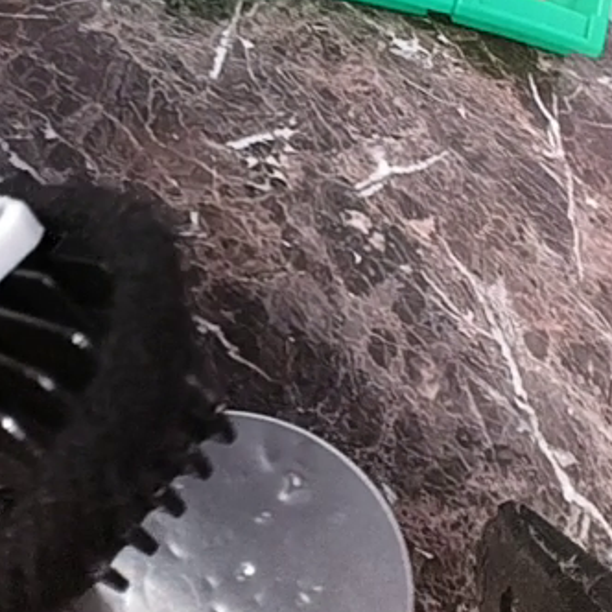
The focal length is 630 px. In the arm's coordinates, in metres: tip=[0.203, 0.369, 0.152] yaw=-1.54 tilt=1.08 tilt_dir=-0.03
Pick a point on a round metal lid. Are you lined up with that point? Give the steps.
Round metal lid: pixel (282, 572)
Going straight down, the gripper lands at: (203, 565)
Error right in the image ≈ 0.016 m
Error up in the image ≈ -0.002 m
Image right, in the arm's axes = (cos(yaw), sin(yaw)) = (cos(-1.54), sin(-1.54)) = (0.031, -1.000)
Image up, in the arm's axes = (-sin(yaw), cos(yaw)) = (1.000, 0.031)
Move = error right · image right + error up · image up = 0.016 · (0.031, -1.000) + (-0.002) · (1.000, 0.031) = (-0.002, -0.016) m
New position = tip + move = (0.203, 0.369) + (-0.002, -0.016) = (0.201, 0.353) m
Length of the move = √((-0.002)² + (-0.016)²) = 0.016 m
Lined up (within 0.02 m)? 0.016 < 0.02, so yes
